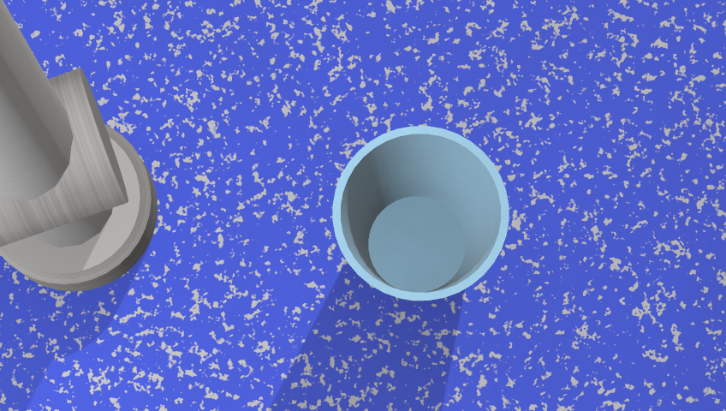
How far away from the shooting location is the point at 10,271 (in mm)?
931

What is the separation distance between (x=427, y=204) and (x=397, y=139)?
8.9cm

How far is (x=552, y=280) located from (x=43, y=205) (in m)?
0.236

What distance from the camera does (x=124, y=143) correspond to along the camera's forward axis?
35.65 inches

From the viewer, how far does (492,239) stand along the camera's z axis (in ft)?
2.783

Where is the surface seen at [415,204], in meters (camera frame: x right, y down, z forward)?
(0.022, -0.001, 0.930)

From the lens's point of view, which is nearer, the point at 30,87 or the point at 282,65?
the point at 30,87

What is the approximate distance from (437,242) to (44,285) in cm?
16.2

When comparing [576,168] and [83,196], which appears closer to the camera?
[83,196]

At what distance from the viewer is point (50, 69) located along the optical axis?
94.4 cm

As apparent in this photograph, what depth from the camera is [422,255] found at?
0.927 metres

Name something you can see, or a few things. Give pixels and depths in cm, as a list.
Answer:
- cup [420,213]: 92.9 cm

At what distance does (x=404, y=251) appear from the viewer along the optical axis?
92.7 cm

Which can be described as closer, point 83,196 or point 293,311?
point 83,196

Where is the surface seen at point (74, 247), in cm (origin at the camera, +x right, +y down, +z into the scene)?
(-11.5, 1.7, 89.7)

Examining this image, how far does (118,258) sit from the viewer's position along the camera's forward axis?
899 mm

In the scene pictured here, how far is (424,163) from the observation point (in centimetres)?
88.2

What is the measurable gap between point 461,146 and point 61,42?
0.652ft
